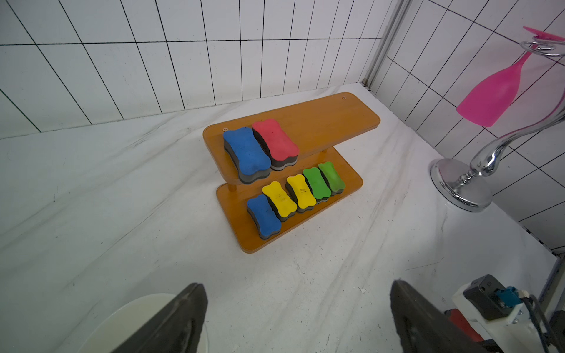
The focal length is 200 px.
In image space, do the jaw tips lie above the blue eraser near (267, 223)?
Nope.
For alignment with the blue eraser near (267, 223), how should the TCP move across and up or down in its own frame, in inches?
Shift 1.6 inches left and 4.8 inches down.
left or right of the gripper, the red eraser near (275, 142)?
I'd say left.
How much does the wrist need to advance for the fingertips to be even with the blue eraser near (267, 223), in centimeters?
About 19.7 centimeters.
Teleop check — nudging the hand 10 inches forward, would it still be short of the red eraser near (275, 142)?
Nope
